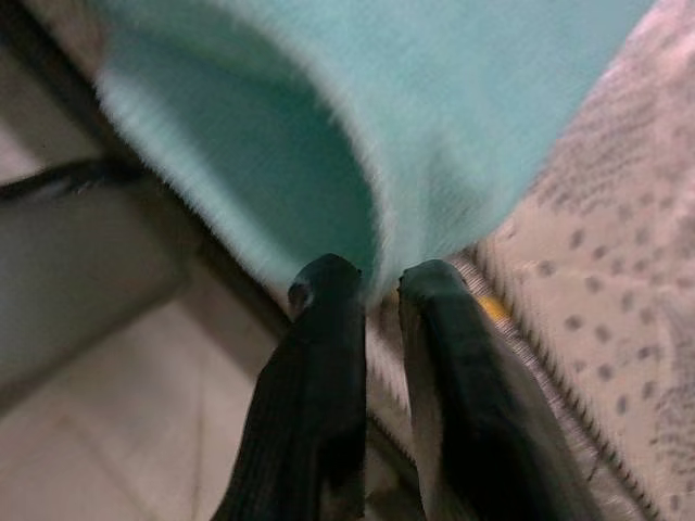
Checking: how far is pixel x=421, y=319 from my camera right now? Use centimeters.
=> roughly 7.4 cm
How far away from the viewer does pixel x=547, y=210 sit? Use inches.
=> roughly 6.4 in
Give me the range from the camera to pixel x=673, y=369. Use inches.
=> roughly 7.9 in
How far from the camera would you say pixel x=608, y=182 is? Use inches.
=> roughly 7.1 in
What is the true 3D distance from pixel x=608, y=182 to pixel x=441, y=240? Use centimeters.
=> roughly 9.8 cm
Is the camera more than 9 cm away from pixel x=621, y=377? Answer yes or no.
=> yes
